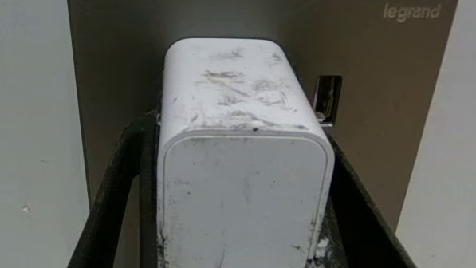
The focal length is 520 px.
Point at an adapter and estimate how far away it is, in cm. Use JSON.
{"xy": [244, 244], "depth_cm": 9.8}
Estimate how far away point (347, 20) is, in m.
0.118
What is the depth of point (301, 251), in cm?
9.8
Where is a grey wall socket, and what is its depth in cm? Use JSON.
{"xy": [386, 68], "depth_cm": 12.4}
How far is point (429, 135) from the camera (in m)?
0.143
